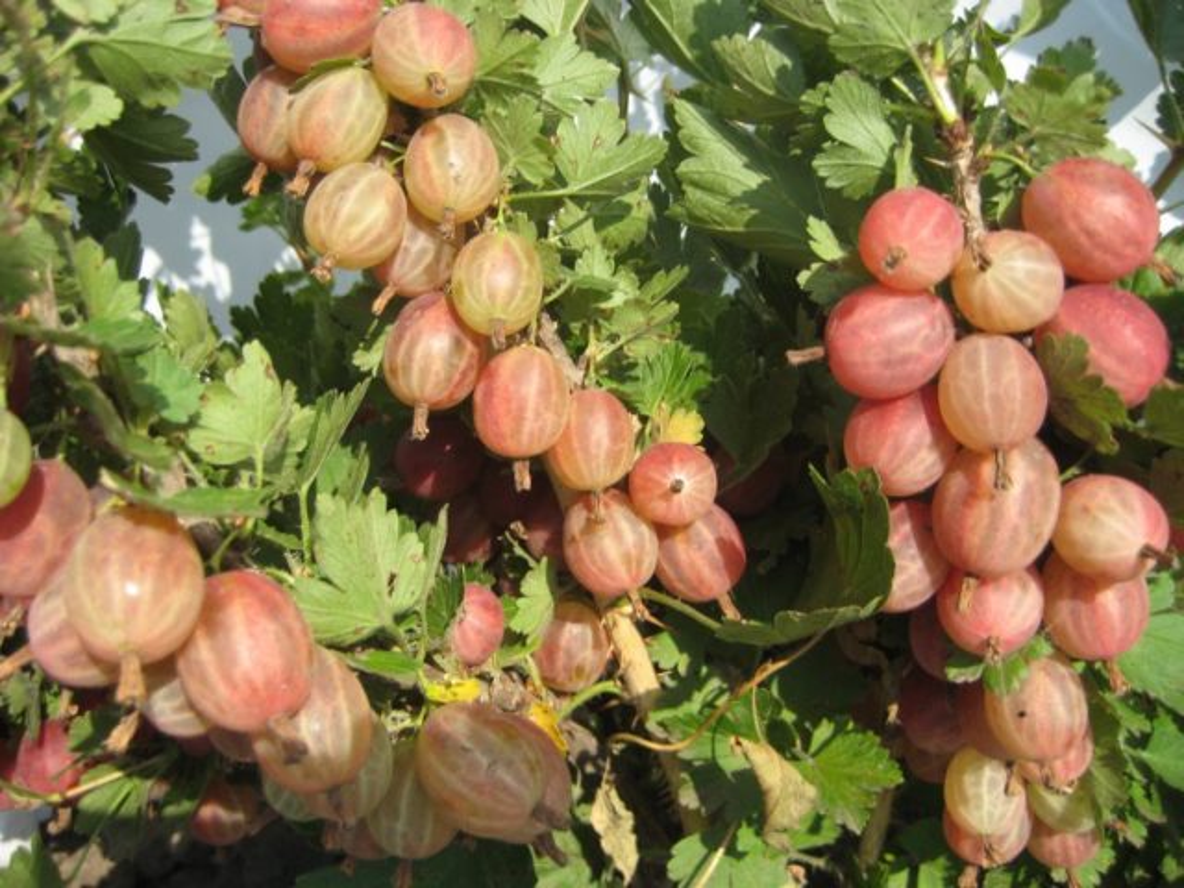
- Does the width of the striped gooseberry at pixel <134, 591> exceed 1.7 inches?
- No
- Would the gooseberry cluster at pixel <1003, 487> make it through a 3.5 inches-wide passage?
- Yes
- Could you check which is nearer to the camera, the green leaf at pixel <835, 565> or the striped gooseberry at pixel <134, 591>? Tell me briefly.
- The nearer one is the striped gooseberry.
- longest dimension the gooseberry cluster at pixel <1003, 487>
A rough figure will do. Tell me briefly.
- It's about 4 inches long.
